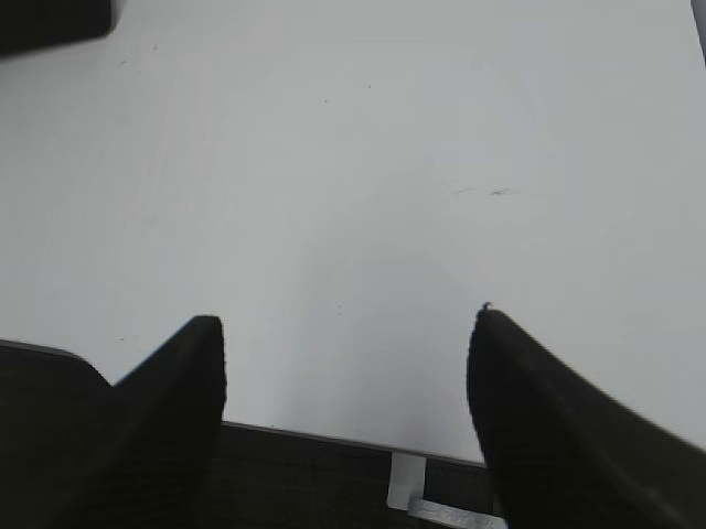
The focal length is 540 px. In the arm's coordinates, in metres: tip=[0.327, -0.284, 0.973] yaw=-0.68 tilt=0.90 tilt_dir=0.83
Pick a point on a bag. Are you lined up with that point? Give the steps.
Bag: pixel (55, 21)
Where the gripper would land if it went straight down: (306, 501)
Gap right in the picture: about -0.192 m
Gap up in the picture: about 0.290 m
Picture right, in the arm's axes = (cos(yaw), sin(yaw)) = (cos(-0.68), sin(-0.68)) = (0.778, -0.629)
Picture up, in the arm's axes = (-sin(yaw), cos(yaw)) = (0.629, 0.778)
Move = gap right * picture right + gap up * picture up = -0.192 * (0.778, -0.629) + 0.290 * (0.629, 0.778) = (0.033, 0.346) m
Goal = tip + move = (0.327, -0.284) + (0.033, 0.346) = (0.360, 0.062) m
Distance to move = sqrt(0.033^2 + 0.346^2) = 0.348 m
Lined up (within 0.02 m)? 0.348 >= 0.02, so no
